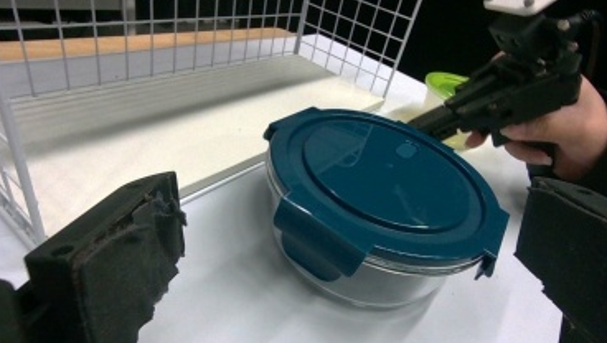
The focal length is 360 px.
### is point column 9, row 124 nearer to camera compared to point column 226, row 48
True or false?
True

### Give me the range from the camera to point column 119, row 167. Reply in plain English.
The camera is separated from point column 119, row 167 by 24.9 cm.

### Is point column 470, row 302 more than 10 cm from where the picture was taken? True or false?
True

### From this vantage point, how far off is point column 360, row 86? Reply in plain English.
Seen from the camera, point column 360, row 86 lies at a depth of 47.9 cm.

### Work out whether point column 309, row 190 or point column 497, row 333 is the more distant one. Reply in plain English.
From the camera's viewpoint, the farther of point column 309, row 190 and point column 497, row 333 is point column 497, row 333.

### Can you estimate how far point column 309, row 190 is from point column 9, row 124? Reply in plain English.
As the crow flies, point column 9, row 124 to point column 309, row 190 is 13.0 cm.

